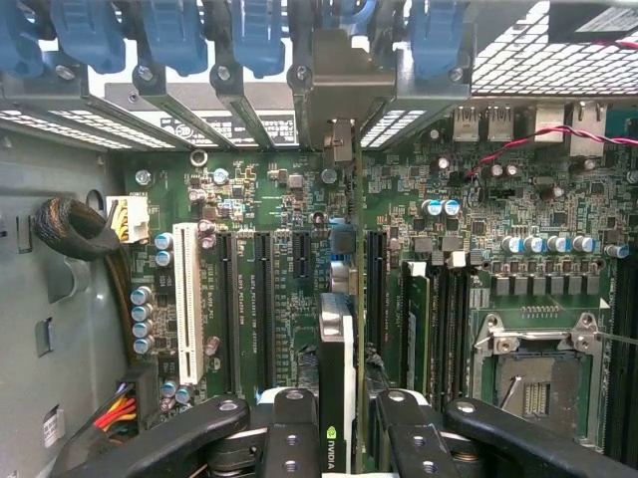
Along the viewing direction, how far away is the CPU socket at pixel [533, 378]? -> 22.6 cm
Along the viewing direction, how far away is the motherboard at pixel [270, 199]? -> 21.4 cm
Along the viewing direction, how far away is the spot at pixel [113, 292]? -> 21.1 cm
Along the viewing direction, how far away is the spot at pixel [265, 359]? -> 22.0 cm
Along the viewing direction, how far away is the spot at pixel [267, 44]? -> 9.1 cm
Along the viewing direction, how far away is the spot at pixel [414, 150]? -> 21.2 cm
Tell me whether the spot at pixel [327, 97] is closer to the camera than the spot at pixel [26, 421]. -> yes
